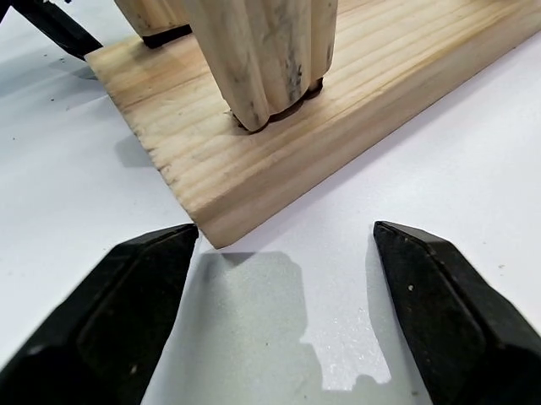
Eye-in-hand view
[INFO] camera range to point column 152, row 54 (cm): 13
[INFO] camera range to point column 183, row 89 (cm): 11
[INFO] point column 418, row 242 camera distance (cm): 7
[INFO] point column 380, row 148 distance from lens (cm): 13
